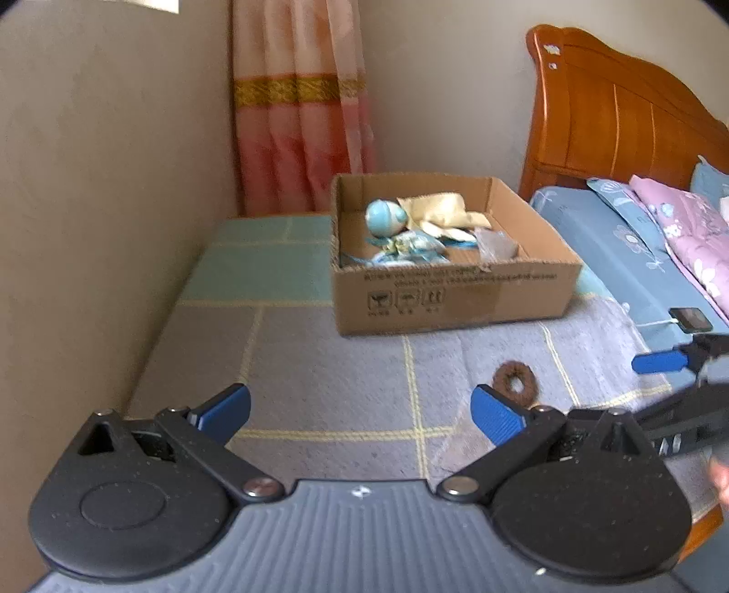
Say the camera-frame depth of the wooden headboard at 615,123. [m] 0.866 m from the camera.
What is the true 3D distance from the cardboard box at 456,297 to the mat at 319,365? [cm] Roughly 13.7 cm in a straight line.
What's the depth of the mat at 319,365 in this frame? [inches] Depth: 11.6 in.
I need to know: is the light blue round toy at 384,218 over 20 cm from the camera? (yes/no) Yes
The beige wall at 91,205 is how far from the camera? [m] Close to 0.217 m.
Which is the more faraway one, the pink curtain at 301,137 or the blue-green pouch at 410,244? It's the pink curtain.
